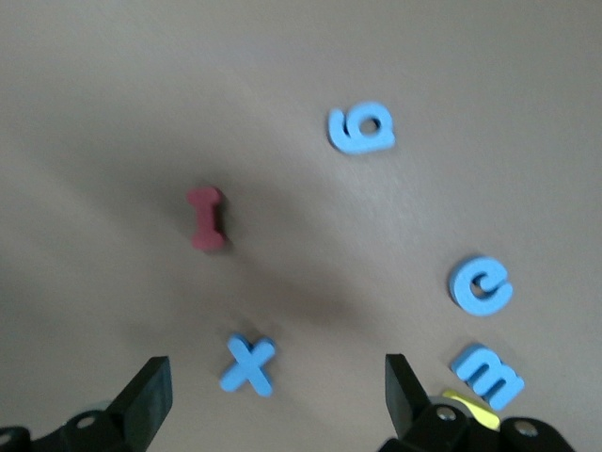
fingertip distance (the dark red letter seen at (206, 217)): 3 inches.
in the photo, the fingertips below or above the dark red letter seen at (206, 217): Below.
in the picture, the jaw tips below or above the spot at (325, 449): Above.
